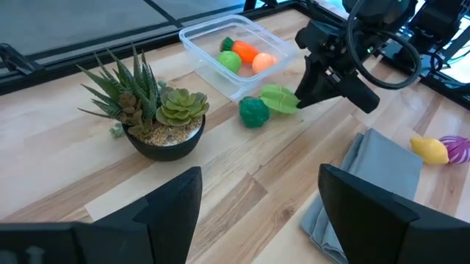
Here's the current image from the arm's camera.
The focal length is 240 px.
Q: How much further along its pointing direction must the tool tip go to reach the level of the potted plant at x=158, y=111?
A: 18.0 cm
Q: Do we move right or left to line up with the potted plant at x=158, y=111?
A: Left
